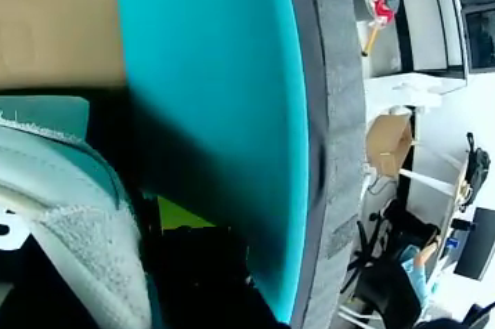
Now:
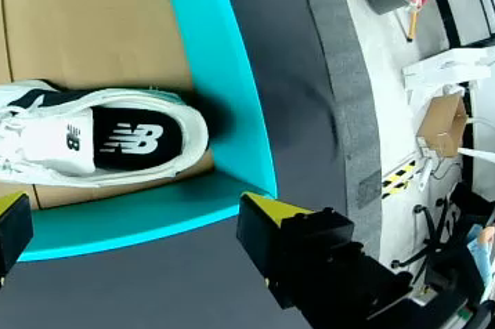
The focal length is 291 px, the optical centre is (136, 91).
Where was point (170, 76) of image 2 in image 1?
[87, 75]
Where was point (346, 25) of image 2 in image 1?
[350, 31]
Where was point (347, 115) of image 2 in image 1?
[338, 148]
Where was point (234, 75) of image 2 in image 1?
[257, 122]
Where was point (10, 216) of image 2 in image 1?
on the gripper
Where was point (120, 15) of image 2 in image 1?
out of view
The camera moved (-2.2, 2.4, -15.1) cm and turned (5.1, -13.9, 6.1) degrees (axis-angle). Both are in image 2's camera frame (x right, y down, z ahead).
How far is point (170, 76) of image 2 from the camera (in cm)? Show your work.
In image 1: (87, 75)
Lens distortion: small
With the camera's turn undone = (87, 75) rotated by (-5.1, 13.9, -6.1) degrees = (158, 103)
Disparity in y = 103 - 76 = 27 px
Pixels from centre = 103 - 91 = 12 px
Depth = (focal length * move down - pixels from centre * move ahead) / disparity = (291 * 2.4 - 12 * (-15.1)) / 27 = (698.4 - (-181.2)) / 27 = 879.6 / 27 = 32.6 cm
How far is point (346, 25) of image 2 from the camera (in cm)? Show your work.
In image 1: (350, 31)
Lens distortion: too large to triangulate
Depth by eye ≈ 36.7 cm
